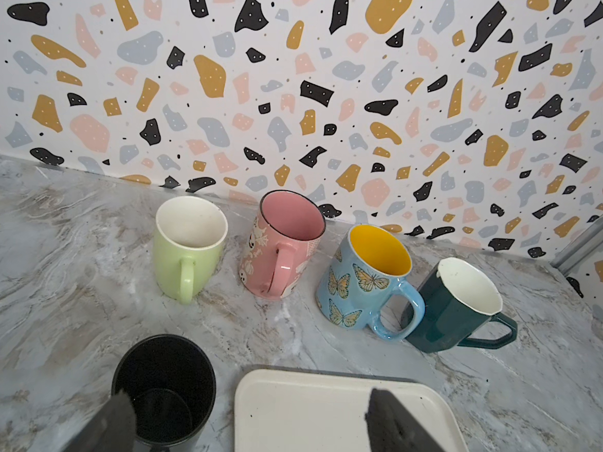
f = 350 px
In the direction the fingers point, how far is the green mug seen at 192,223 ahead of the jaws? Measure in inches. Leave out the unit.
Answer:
12.8
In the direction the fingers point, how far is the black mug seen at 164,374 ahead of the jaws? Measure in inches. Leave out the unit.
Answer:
6.8
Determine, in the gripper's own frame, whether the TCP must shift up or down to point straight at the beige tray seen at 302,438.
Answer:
down
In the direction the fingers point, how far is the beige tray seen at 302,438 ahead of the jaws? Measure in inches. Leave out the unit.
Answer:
6.5
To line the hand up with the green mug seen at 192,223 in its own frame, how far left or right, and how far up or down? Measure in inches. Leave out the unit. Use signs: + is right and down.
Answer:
-2.8, 4.5
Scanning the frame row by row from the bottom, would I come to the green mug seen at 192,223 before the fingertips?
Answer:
no
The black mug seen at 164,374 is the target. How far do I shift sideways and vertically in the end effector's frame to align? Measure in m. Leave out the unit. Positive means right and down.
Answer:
-0.081, 0.184
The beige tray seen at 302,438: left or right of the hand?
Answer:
right
